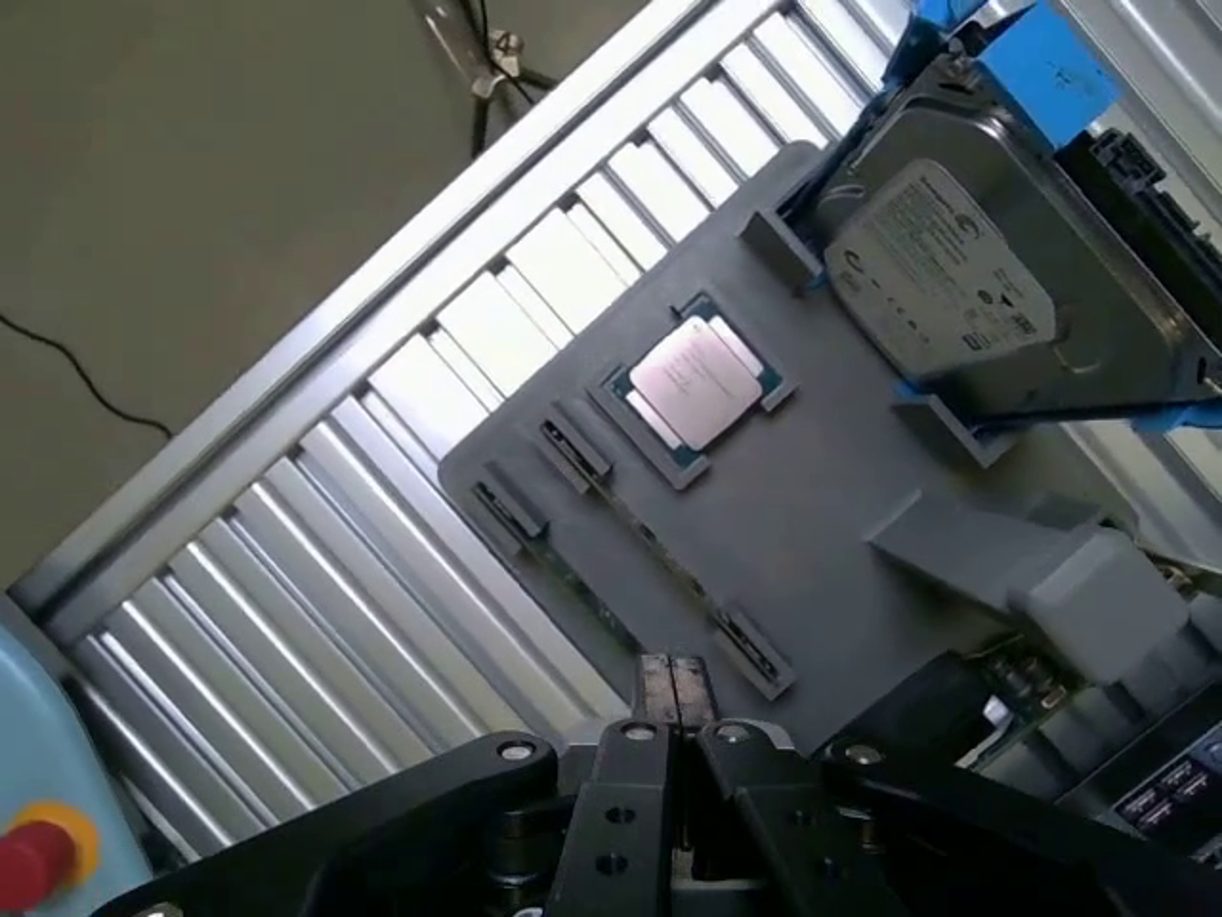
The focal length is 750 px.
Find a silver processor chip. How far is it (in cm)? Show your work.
Location: (697, 381)
Edges: (651, 425), (741, 342)
Size in the image = sqrt((741 - 651)^2 + (425 - 342)^2) = 122 px
Real size ≈ 4.8 cm
Distance = focal length * real size / size in the image = 750 * 4.8 / 122 = 29.5 cm
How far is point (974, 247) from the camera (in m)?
0.20
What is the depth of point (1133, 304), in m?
0.16
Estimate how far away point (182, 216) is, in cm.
119.8
